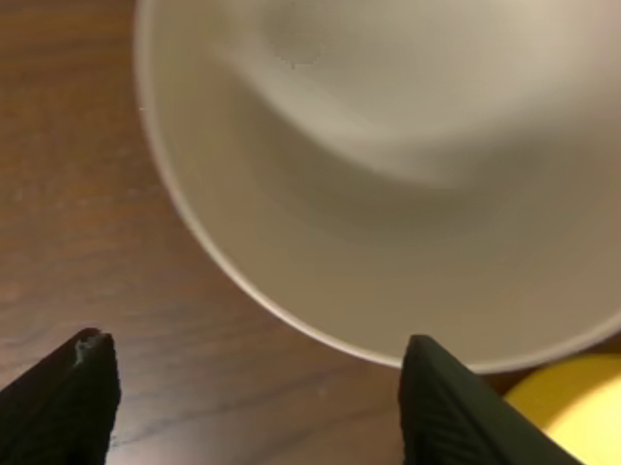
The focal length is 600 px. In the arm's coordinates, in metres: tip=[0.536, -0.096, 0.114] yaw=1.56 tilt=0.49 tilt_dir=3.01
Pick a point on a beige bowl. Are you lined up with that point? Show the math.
Beige bowl: at (449, 77)
Going straight down, the gripper lands at: (231, 278)
Error right in the image ≈ 0.081 m
Error up in the image ≈ 0.075 m
Image right, in the arm's axes = (cos(yaw), sin(yaw)) = (cos(1.56), sin(1.56)) = (0.011, 1.000)
Image up, in the arm's axes = (-sin(yaw), cos(yaw)) = (-1.000, 0.011)
Move = error right · image right + error up · image up = 0.081 · (0.011, 1.000) + 0.075 · (-1.000, 0.011) = (-0.074, 0.082) m
New position = tip + move = (0.536, -0.096) + (-0.074, 0.082) = (0.462, -0.014) m
Length of the move = √((-0.074)² + 0.082²) = 0.110 m
Lined up (within 0.02 m)? 0.110 ≥ 0.02, so no
